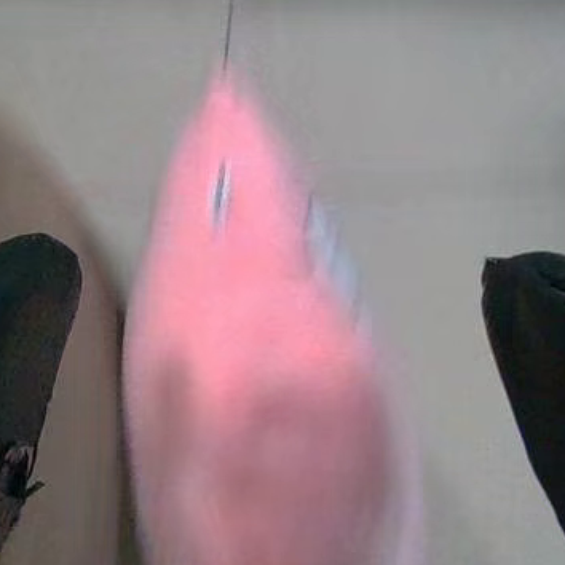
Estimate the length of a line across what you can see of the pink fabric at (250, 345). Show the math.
Physical size ≈ 11.2 cm
Edge pixels: (125, 357), (367, 334)
Size in the image = sqrt((367 - 125)^2 + (357 - 334)^2) = 243 px
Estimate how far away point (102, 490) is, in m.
0.274
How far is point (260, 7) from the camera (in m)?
0.981
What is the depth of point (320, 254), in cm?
31.2
